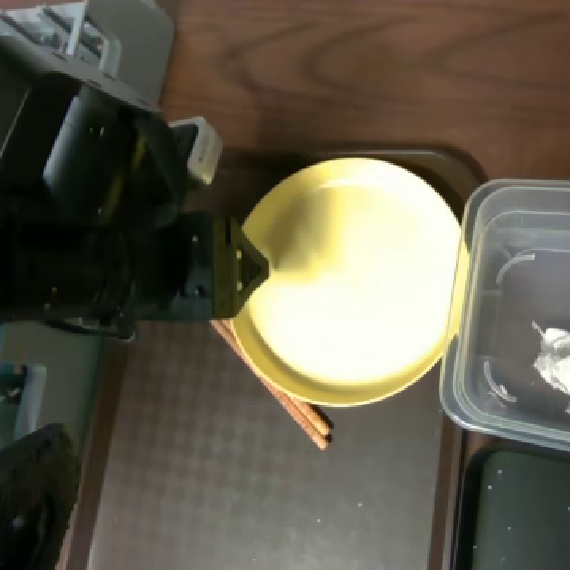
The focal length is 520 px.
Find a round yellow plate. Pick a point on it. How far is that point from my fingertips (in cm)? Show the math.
Where the fingertips would meet: at (323, 471), depth ≈ 9.5 cm
Round yellow plate: at (352, 228), depth ≈ 40.4 cm
Forward = object depth − fingertip depth = 40.4 − 9.5 = 30.9 cm
Right of the fingertips ≈ 2.2 cm
Down from the fingertips ≈ -7.7 cm
Distance = √(forward² + right² + down²) = √(30.9² + 2.2² + (-7.7)²) = 31.9 cm
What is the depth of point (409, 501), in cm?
34.8
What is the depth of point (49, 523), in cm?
8.8
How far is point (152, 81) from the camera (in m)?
0.485
